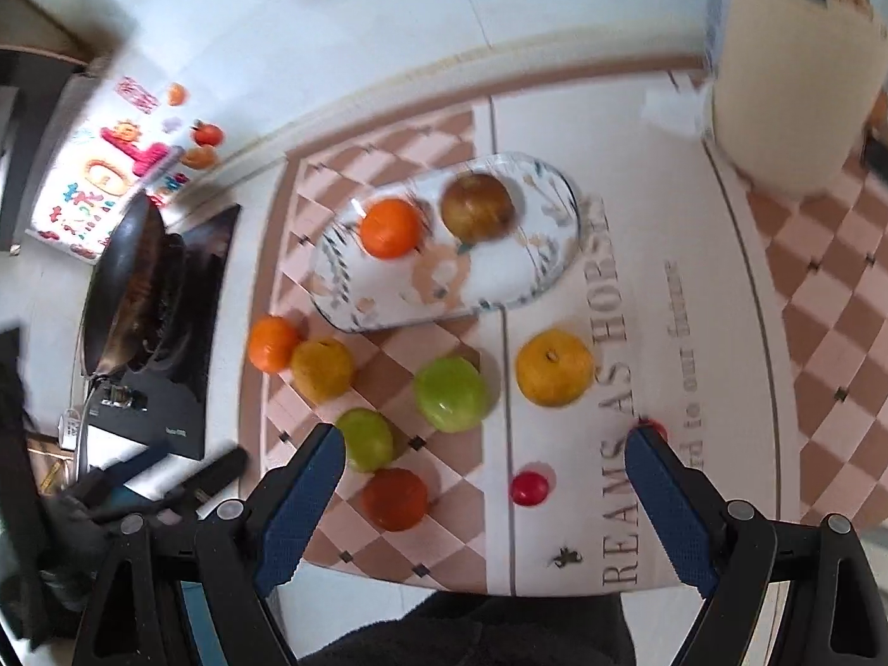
Question: Give a pixel on a small red fruit, and its distance along the optical axis in centimeters. Not visible? Then just say "missing".
Answer: 529,487, 27.3 centimeters

Question: Depth estimate for the plate, please. Not visible? Then just say "missing".
Answer: Maybe 33.3 centimeters.

Question: Locate an orange with one point. Not visible? Then just say "missing".
Answer: 390,228

